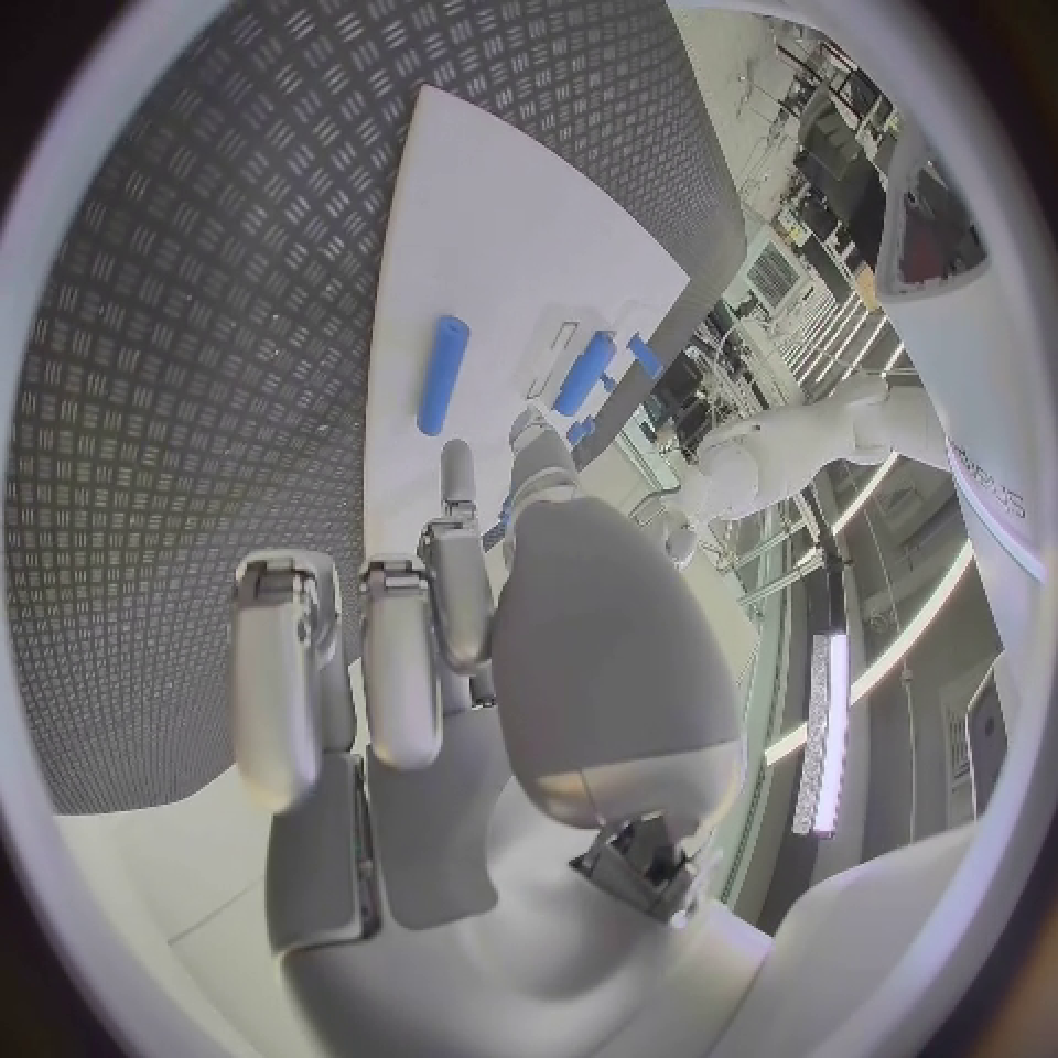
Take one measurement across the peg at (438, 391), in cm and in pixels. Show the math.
Real span ≈ 5.1 cm
Edges: (429, 436), (455, 317)
Span in the image = √((455 − 429)² + (436 − 317)²) = 122 px
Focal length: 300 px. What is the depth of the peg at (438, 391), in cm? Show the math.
Distance = focal length × real span / span in the image = 300 × 5.1 / 122 = 12.5 cm
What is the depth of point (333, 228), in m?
0.063
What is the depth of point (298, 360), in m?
0.085
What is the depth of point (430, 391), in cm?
13.2
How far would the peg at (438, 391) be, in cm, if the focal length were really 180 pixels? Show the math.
Distance = focal length × real span / span in the image = 180 × 5.1 / 122 = 7.5 cm
